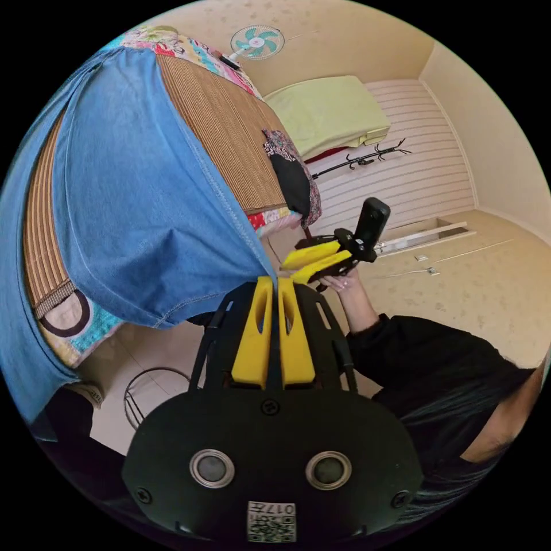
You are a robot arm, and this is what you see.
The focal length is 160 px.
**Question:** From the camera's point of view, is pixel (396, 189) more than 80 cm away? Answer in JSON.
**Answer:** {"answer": true}

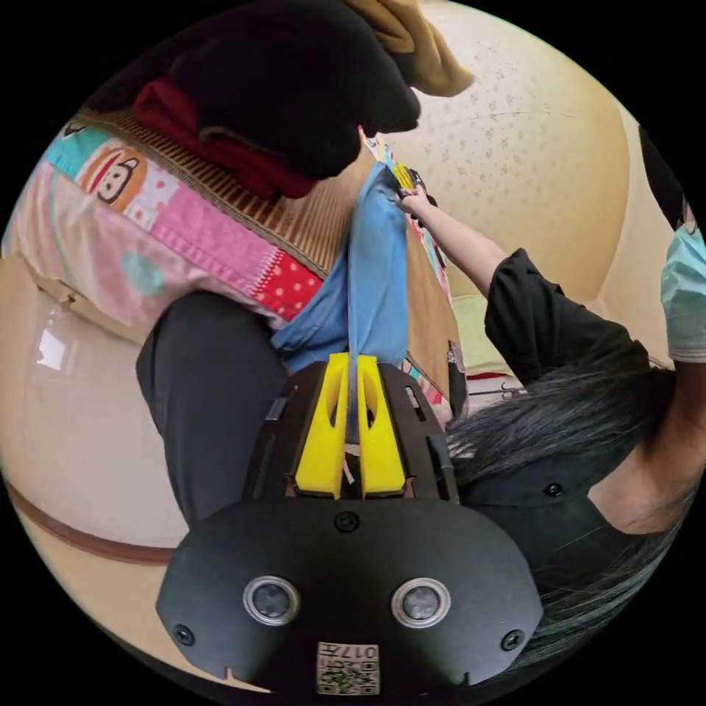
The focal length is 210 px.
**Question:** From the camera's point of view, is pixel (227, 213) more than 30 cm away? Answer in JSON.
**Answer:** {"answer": false}

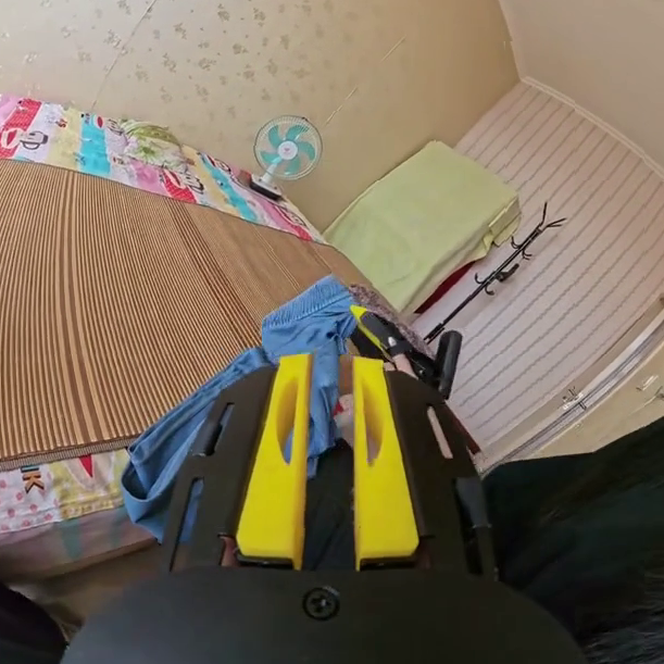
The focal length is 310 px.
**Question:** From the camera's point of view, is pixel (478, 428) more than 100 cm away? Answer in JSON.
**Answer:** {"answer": true}

